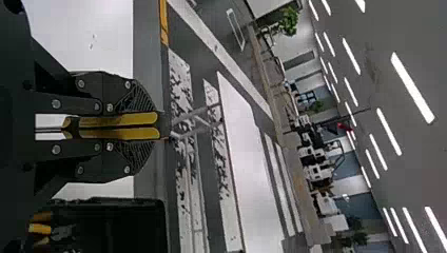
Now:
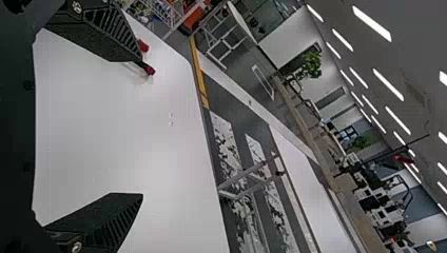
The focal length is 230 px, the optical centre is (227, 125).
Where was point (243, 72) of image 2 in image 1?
[215, 13]
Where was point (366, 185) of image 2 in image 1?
[310, 144]
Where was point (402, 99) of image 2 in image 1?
[358, 72]
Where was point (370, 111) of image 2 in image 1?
[331, 79]
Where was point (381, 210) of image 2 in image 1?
[316, 167]
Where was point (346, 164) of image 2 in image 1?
[297, 124]
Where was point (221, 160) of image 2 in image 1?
[172, 101]
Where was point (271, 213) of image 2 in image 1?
[214, 156]
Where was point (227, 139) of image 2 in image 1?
[182, 81]
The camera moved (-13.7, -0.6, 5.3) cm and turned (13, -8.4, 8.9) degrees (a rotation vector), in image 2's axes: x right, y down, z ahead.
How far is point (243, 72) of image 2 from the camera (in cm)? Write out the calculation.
Same point in image 1: (215, 13)
Lens distortion: small
Without the rotation = (215, 13) rotated by (-13, 8.4, -8.9) degrees = (236, 72)
Parallax in x = 236 − 243 = -7 px, too small to triangulate
Depth by eye ≈ 511.7 cm
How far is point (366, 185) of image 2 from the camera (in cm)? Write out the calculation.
Same point in image 1: (310, 144)
Lens distortion: small
Without the rotation = (310, 144) rotated by (-13, 8.4, -8.9) degrees = (362, 184)
Parallax in x = 362 − 366 = -4 px, too small to triangulate
Depth by eye ≈ 738.1 cm
